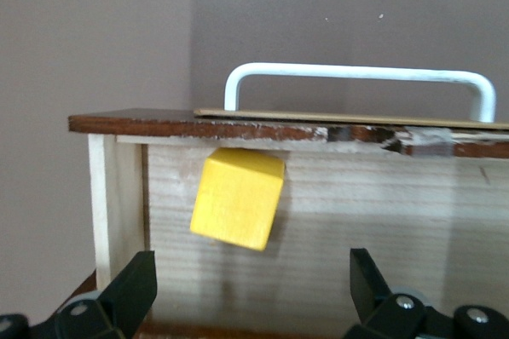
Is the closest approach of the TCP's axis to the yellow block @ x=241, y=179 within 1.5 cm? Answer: no
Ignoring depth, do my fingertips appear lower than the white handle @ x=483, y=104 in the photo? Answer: yes
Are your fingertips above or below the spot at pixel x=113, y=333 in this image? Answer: above
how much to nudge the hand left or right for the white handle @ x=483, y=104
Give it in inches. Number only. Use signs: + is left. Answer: -5
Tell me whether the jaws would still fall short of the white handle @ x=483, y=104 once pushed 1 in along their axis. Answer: yes
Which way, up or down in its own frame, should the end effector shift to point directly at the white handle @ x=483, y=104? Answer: up
